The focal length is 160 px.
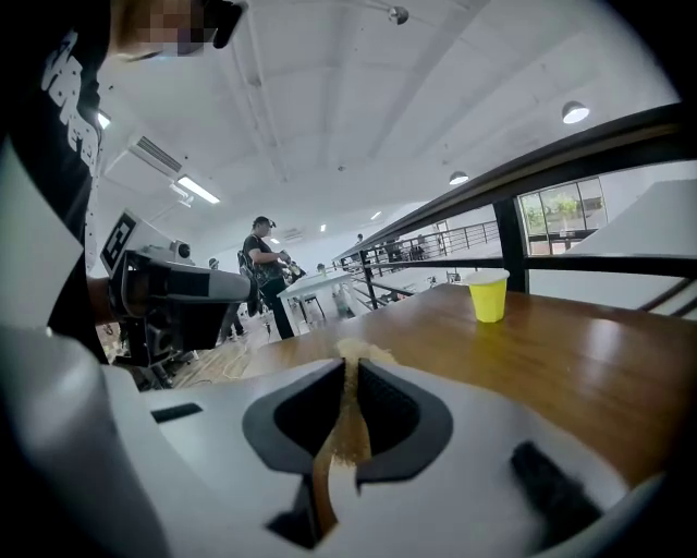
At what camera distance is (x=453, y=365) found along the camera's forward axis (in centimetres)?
17.8

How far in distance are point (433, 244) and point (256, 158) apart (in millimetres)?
5372

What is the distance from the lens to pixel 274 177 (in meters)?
3.382

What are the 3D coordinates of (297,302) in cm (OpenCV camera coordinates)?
(-95.5, 44.1, 289.9)

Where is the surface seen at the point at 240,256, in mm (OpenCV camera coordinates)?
(-1234, -244, 1629)

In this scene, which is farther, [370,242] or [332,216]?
[332,216]

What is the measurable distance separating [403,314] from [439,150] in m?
5.379

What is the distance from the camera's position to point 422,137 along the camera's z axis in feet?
10.555

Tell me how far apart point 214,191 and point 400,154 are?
4903mm

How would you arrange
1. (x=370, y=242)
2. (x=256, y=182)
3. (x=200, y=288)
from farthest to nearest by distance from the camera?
(x=256, y=182) > (x=370, y=242) > (x=200, y=288)

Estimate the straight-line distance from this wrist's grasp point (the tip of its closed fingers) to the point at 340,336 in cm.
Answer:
27.7

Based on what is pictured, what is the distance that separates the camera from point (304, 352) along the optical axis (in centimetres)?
33.3

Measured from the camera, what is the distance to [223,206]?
339.8cm

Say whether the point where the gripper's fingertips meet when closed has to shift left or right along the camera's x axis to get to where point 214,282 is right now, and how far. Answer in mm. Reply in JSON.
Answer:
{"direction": "left", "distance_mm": 104}

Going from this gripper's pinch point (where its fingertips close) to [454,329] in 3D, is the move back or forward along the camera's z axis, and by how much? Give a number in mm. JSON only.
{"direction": "forward", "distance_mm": 147}

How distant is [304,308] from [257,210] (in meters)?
2.883

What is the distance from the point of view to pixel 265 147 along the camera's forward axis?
239.0 centimetres

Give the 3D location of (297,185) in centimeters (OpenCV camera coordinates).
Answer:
(-131.2, -232.9, 369.3)

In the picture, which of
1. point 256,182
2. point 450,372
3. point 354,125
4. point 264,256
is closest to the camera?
point 450,372

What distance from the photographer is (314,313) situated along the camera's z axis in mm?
3178

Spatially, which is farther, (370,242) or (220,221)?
(220,221)

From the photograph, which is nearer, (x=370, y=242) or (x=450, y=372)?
(x=450, y=372)

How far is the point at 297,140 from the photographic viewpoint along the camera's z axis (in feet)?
8.467

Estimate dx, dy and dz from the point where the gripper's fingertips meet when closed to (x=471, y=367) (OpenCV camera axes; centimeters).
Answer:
(15.8, 5.9, 5.5)

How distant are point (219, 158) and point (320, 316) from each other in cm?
365.4

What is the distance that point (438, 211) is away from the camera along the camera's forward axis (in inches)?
20.01

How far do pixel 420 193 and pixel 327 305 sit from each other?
4127 mm
